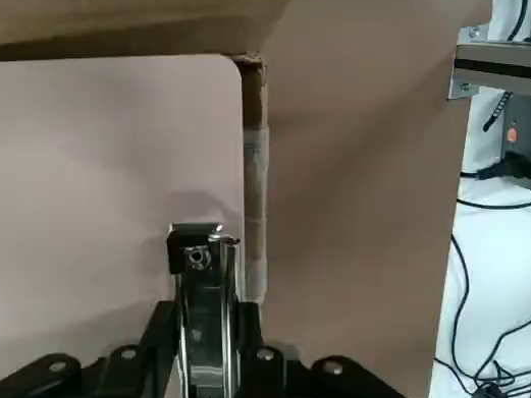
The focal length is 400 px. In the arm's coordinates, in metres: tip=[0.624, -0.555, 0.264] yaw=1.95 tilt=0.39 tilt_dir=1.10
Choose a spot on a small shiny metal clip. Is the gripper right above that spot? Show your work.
Small shiny metal clip: pixel (202, 252)
Where the gripper would land: (209, 323)
Error right in the picture ≈ -0.003 m
Error up in the picture ≈ 0.037 m
Picture right, in the arm's axes = (cos(yaw), sin(yaw)) = (cos(1.95), sin(1.95)) = (-0.370, 0.929)
Picture up, in the arm's axes = (-sin(yaw), cos(yaw)) = (-0.929, -0.370)
Move = error right · picture right + error up · picture up = -0.003 · (-0.370, 0.929) + 0.037 · (-0.929, -0.370) = (-0.033, -0.016) m
Goal = tip + move = (0.624, -0.555) + (-0.033, -0.016) = (0.591, -0.571) m
Length of the move = √((-0.033)² + (-0.016)²) = 0.037 m
Lined up (within 0.02 m)? 0.037 ≥ 0.02, so no
